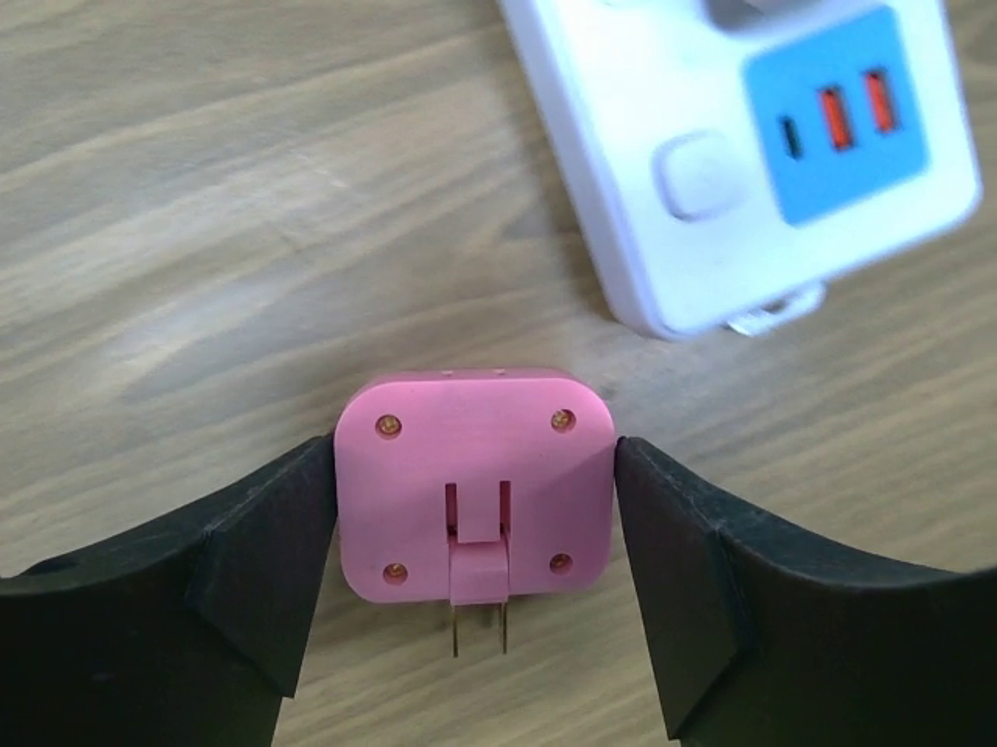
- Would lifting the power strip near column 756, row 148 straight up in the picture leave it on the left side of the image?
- no
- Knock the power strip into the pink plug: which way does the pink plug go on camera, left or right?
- left
